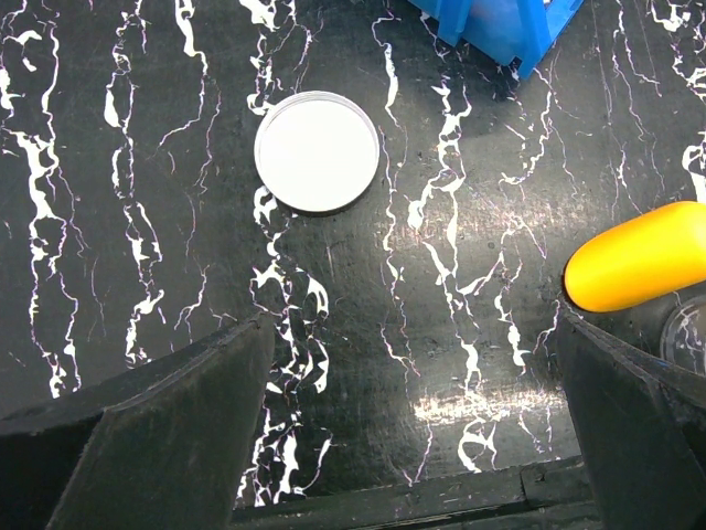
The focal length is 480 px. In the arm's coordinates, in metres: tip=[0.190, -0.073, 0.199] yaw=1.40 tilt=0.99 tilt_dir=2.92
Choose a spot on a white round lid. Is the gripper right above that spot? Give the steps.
White round lid: at (317, 146)
Going straight down, the gripper lands at: (394, 323)
Offset right in the image ≈ -0.056 m
Offset up in the image ≈ 0.123 m
Image right, in the arm's axes = (cos(yaw), sin(yaw)) = (cos(1.40), sin(1.40)) = (0.170, 0.985)
Image up, in the arm's axes = (-sin(yaw), cos(yaw)) = (-0.985, 0.170)
Move = offset right × image right + offset up × image up = -0.056 × (0.170, 0.985) + 0.123 × (-0.985, 0.170) = (-0.131, -0.034) m
Target = tip + move = (0.190, -0.073) + (-0.131, -0.034) = (0.059, -0.107) m
Length of the move = √((-0.131)² + (-0.034)²) = 0.135 m
Lined up (within 0.02 m)? 0.135 ≥ 0.02, so no
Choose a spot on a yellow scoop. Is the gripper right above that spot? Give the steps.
Yellow scoop: at (661, 253)
Going straight down, the gripper lands at: (394, 323)
Offset right in the image ≈ 0.177 m
Offset up in the image ≈ 0.047 m
Image right, in the arm's axes = (cos(yaw), sin(yaw)) = (cos(1.40), sin(1.40)) = (0.170, 0.985)
Image up, in the arm's axes = (-sin(yaw), cos(yaw)) = (-0.985, 0.170)
Move = offset right × image right + offset up × image up = 0.177 × (0.170, 0.985) + 0.047 × (-0.985, 0.170) = (-0.016, 0.182) m
Target = tip + move = (0.190, -0.073) + (-0.016, 0.182) = (0.174, 0.109) m
Length of the move = √((-0.016)² + 0.182²) = 0.183 m
Lined up (within 0.02 m)? 0.183 ≥ 0.02, so no
